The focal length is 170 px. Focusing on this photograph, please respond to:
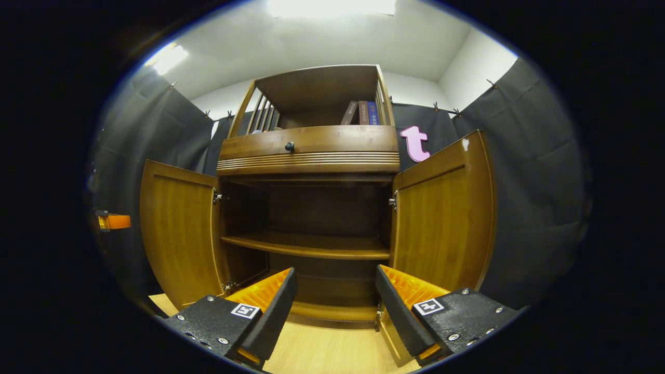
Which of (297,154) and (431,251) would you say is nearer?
(431,251)

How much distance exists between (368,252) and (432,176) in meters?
0.313

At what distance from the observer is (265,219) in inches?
32.01

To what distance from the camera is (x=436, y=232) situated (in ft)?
0.671

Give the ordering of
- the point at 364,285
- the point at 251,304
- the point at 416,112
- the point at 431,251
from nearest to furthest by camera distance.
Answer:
the point at 251,304 → the point at 431,251 → the point at 364,285 → the point at 416,112

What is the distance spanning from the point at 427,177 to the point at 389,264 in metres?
0.288

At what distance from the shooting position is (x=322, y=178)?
1.419ft

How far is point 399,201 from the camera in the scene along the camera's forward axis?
14.57 inches

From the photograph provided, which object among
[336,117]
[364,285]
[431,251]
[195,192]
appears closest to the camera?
[431,251]

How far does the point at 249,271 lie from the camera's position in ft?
2.022

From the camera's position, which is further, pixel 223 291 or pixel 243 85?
pixel 243 85

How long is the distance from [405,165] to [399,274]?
0.976 metres

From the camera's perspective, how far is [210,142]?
1110mm

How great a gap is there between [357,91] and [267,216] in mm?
878

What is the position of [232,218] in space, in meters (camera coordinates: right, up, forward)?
(-0.391, -0.124, 0.550)

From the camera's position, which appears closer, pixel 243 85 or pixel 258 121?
pixel 258 121

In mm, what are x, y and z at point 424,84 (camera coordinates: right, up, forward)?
(1324, 1752, 1664)

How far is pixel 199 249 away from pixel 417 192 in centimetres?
61.9

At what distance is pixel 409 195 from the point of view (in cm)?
31.3

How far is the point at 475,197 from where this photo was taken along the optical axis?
127 mm

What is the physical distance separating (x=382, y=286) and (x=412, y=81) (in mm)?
2675

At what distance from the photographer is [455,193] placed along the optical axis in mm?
166

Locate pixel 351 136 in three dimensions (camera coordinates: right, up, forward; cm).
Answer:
(5.0, 16.8, 42.9)
